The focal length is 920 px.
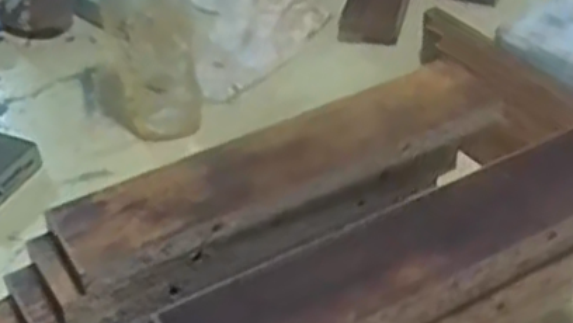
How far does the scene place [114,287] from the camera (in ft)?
1.612

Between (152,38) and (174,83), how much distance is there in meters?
0.054

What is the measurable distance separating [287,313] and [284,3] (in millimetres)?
575

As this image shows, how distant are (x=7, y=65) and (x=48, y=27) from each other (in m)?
0.061

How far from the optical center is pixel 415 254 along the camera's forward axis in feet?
1.581

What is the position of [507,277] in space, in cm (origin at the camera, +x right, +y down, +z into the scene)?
(11.8, 6.2, 48.5)

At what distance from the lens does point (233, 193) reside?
52.6cm

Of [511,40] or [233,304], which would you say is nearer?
[233,304]

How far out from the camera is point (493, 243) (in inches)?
18.89

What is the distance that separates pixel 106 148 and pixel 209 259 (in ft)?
1.178

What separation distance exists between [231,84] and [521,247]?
469 mm

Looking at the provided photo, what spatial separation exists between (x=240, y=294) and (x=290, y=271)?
0.028 m

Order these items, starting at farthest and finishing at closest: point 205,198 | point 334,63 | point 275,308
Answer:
point 334,63 → point 205,198 → point 275,308

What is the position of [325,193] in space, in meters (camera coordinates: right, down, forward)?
(0.023, 0.019, 0.542)

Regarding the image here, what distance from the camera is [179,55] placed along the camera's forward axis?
789mm

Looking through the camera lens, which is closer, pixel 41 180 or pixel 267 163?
pixel 267 163

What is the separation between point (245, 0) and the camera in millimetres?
961

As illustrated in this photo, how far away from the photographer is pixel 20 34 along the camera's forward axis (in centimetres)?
96.5

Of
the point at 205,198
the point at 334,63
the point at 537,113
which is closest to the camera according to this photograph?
the point at 205,198

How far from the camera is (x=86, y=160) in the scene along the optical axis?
2.729 feet

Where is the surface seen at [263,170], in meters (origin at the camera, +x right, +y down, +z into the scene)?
(-0.013, 0.005, 0.537)

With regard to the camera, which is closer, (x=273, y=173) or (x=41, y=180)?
(x=273, y=173)

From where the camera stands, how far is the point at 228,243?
51.9 centimetres
